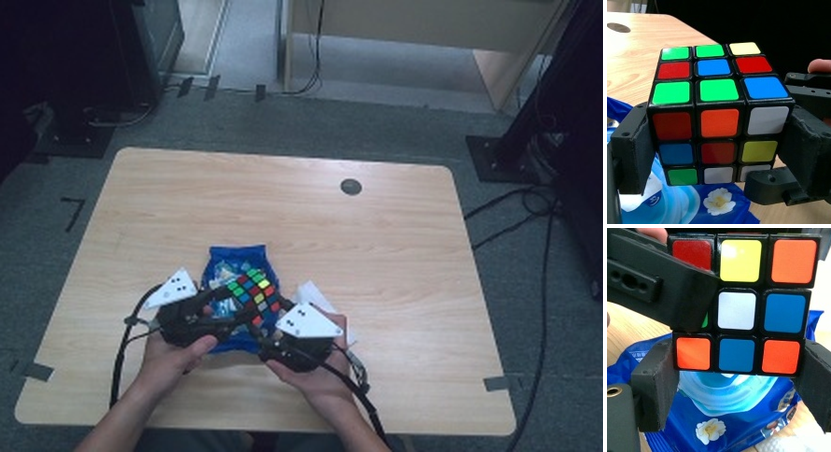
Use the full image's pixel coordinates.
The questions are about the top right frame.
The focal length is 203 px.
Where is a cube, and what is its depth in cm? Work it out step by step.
Pixel: (716, 114)
Edges: (648, 118), (792, 109)
Size in pixels = √((792 - 648)² + (118 - 109)²) = 144 px
Actual size ≈ 5.6 cm
Distance = focal length · actual size / size in pixels = 203 · 5.6 / 144 = 7.9 cm
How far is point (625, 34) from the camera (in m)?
0.41
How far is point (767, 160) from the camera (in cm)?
9.4
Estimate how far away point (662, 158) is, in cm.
9.3
